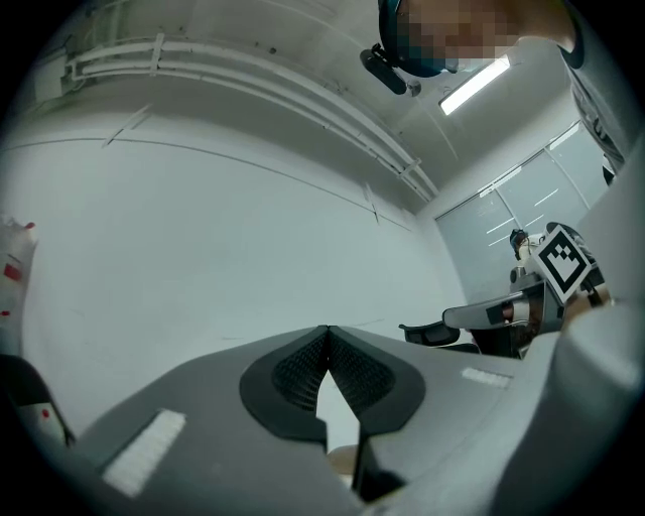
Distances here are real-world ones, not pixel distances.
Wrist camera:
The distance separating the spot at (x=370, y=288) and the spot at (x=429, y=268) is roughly 1.52 m.
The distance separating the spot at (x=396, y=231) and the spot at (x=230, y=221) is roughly 1.72 m.
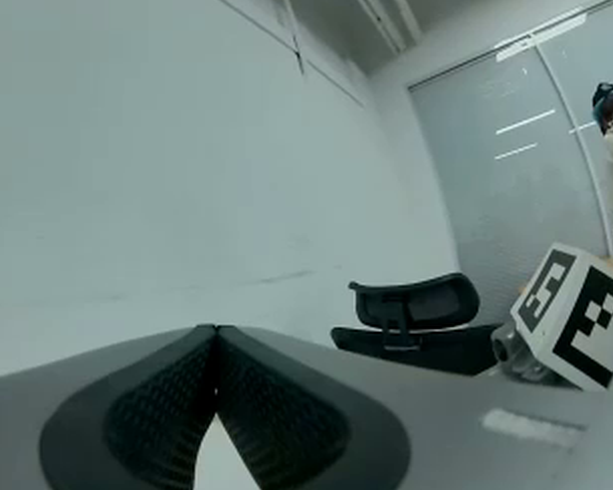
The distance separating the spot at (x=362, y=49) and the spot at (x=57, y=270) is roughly 2.92 m.
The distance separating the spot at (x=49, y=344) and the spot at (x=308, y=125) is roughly 1.25 m.
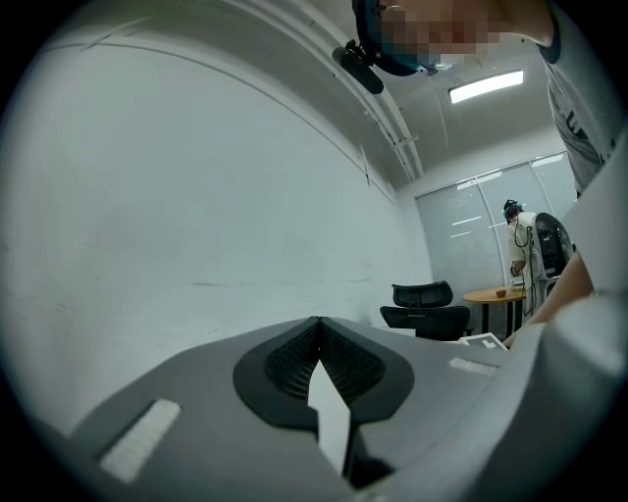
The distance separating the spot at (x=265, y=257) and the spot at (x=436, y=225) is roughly 2.60 m.
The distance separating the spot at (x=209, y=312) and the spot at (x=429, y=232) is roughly 2.77 m.
